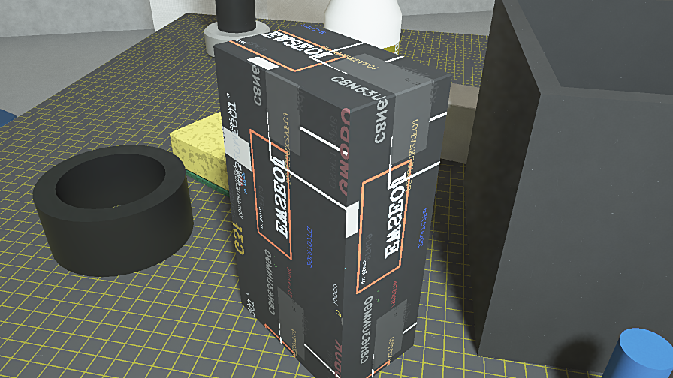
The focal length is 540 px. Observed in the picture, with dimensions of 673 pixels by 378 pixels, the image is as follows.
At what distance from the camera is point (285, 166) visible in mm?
249

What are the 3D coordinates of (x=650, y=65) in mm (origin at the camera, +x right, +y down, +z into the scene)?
(234, -92, 400)

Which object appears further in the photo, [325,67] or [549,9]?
[549,9]

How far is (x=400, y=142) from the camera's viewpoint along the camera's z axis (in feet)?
0.75

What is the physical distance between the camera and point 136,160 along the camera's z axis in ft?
1.41

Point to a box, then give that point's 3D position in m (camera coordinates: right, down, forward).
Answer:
(330, 190), at (-0.002, 0.001, 0.228)

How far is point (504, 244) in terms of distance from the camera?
0.908 ft

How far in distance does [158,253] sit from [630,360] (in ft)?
0.98

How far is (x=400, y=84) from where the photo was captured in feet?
0.73

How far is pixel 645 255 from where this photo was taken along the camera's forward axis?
267mm

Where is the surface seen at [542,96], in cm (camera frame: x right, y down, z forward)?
(8.9, -4.0, 23.2)

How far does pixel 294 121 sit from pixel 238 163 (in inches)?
2.65

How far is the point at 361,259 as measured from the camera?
248mm

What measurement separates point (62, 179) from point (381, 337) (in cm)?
26.4

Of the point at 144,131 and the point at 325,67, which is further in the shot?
the point at 144,131

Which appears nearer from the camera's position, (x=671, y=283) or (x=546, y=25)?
(x=671, y=283)

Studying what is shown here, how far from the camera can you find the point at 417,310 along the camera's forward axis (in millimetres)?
311

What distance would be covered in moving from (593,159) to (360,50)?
0.12 metres
